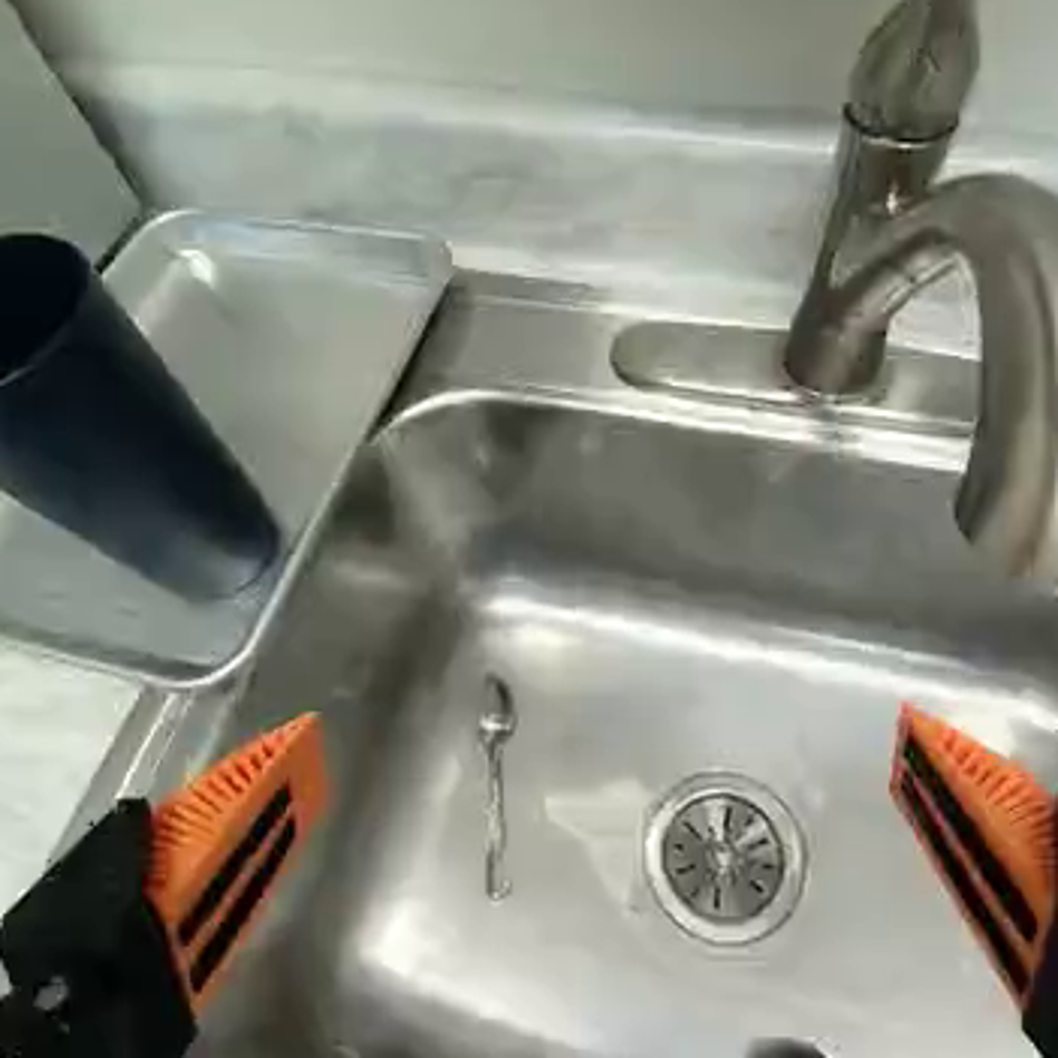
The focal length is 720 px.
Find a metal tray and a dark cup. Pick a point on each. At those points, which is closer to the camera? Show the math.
Metal tray: pixel (290, 327), depth ≈ 48.1 cm
Dark cup: pixel (49, 363), depth ≈ 24.1 cm
Compare the depths: 24.1 < 48.1
Closer to the camera: dark cup
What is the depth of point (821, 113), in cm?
40.2
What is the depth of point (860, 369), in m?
0.389
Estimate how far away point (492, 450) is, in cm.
48.2
